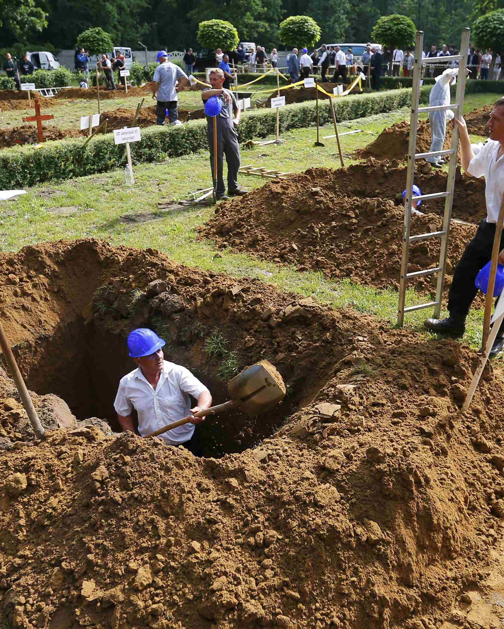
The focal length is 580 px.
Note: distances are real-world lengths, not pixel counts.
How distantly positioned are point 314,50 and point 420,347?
29419mm

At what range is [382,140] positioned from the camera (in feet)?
44.8

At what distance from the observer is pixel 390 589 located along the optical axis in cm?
325

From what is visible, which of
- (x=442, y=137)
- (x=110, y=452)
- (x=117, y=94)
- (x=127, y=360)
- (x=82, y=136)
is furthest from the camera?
(x=117, y=94)

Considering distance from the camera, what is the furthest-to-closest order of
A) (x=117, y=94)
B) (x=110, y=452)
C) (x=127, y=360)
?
(x=117, y=94), (x=127, y=360), (x=110, y=452)

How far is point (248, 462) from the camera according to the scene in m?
3.77

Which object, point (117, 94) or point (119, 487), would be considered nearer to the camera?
point (119, 487)

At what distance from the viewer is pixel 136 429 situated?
596 centimetres

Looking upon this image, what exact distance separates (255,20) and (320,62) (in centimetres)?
2125

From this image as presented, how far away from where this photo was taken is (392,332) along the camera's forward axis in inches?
212

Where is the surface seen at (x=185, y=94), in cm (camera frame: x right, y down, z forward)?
(-321, -1070, 2825)

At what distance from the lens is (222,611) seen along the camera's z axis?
3025mm

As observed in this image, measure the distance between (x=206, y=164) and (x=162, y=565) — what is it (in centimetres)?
1122

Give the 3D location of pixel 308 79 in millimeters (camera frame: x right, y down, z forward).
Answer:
(1444, -6052, 14977)

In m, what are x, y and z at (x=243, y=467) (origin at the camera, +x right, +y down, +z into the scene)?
(-0.05, 0.97, 3.71)

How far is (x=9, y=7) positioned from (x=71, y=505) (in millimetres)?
37195

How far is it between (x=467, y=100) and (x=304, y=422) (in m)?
23.1

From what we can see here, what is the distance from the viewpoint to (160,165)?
13.4 meters

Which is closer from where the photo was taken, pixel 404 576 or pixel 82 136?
pixel 404 576

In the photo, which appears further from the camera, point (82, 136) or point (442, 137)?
point (82, 136)

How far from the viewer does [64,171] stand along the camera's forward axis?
12.6 m

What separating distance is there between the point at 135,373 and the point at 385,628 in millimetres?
2752

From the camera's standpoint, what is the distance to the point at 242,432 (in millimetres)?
5668
